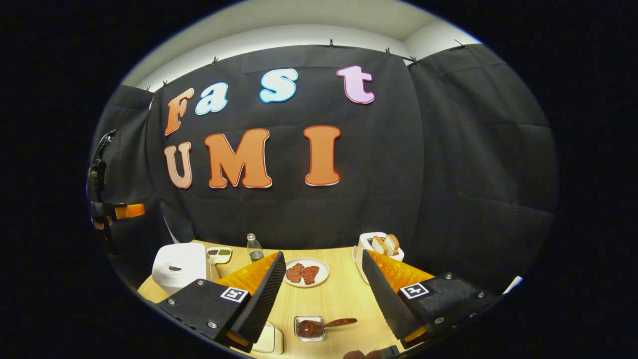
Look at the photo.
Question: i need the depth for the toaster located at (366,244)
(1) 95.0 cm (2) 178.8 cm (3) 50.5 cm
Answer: 3

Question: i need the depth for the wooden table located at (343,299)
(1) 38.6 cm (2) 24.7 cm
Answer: 1

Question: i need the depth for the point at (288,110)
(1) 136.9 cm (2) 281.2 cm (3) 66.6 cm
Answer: 3

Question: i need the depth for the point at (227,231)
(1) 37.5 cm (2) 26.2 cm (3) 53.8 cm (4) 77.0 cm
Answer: 4

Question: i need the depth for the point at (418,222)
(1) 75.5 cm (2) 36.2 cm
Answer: 1

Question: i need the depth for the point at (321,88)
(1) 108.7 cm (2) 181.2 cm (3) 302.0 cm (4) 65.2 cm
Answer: 4

